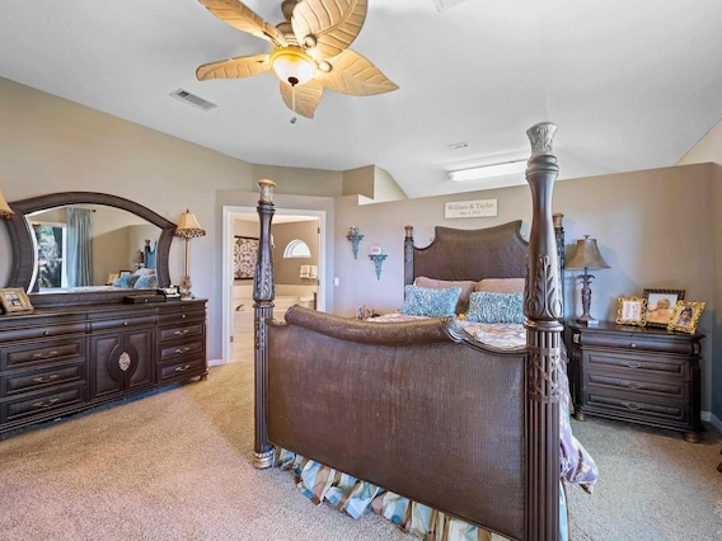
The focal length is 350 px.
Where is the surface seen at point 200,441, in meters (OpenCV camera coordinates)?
(-1.18, 1.27, 2.63)

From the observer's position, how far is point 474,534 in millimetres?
1490

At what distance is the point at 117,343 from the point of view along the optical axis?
130 inches

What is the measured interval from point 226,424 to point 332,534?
5.15ft

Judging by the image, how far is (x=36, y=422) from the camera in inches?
111

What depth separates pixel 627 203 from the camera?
3.06 m

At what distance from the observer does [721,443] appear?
7.72 feet

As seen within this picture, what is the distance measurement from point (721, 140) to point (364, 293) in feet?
12.9

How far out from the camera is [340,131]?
154 inches

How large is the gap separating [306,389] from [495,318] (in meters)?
1.94

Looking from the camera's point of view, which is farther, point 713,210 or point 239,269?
point 239,269

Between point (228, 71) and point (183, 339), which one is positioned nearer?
point (228, 71)

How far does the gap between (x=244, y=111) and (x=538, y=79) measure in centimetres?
269

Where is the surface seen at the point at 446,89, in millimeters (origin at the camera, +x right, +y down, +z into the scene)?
(739, -1543, 2901)

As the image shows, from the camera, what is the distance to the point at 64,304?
134 inches

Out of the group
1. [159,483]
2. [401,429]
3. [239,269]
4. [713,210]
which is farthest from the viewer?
[239,269]

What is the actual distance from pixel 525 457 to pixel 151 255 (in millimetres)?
4239

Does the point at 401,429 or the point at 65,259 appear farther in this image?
the point at 65,259

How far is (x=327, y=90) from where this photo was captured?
3.10m

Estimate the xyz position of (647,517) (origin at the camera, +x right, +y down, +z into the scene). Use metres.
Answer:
(1.48, 1.27, 1.69)

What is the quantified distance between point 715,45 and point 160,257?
17.0ft

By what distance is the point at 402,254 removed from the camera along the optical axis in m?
4.43

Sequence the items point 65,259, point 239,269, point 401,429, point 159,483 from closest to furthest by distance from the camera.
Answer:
point 401,429 < point 159,483 < point 65,259 < point 239,269
